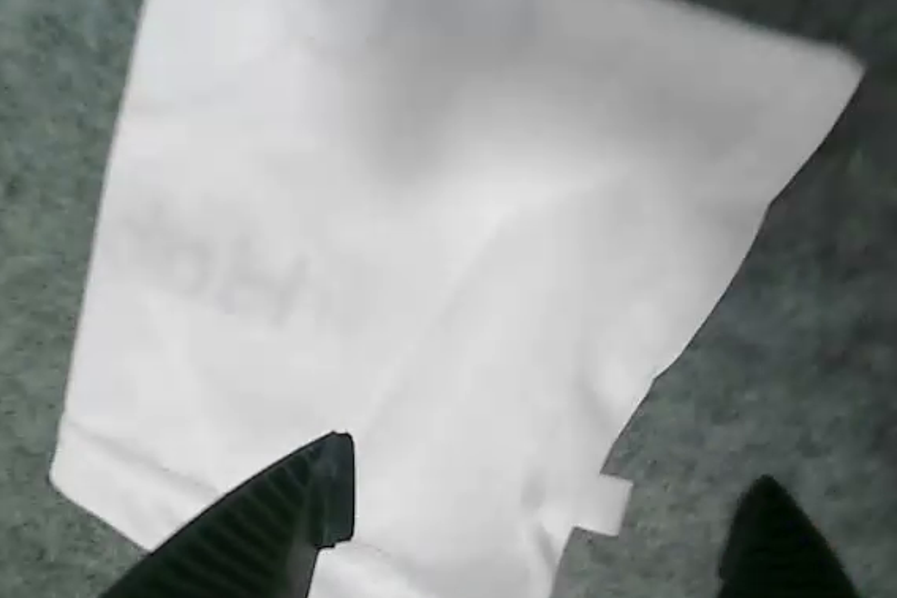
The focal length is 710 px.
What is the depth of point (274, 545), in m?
0.101
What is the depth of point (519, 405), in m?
0.194
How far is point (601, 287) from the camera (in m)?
0.182
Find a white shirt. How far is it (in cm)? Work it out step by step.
Location: (423, 230)
Endpoints: (121, 107), (651, 382)
Size in pixels = √((651 − 121)² + (382 − 107)²) = 597 px
Actual size ≈ 15.4 cm
Distance from the camera = focal length × actual size / size in pixels = 710 × 15.4 / 597 = 18.3 cm
